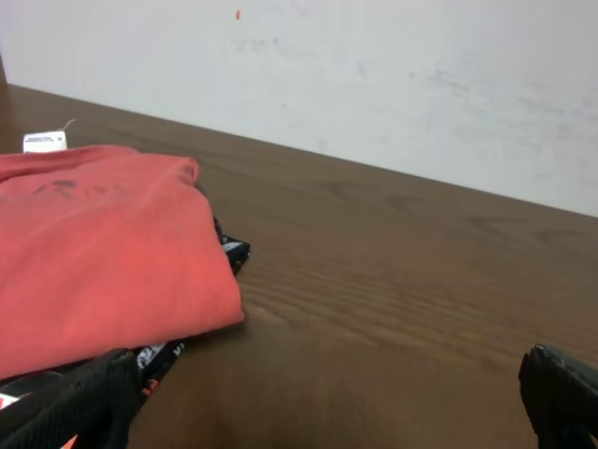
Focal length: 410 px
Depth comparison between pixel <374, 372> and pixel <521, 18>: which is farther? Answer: Pixel <521, 18>
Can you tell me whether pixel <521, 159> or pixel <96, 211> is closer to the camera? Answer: Pixel <96, 211>
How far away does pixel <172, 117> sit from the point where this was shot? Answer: 62.9 centimeters
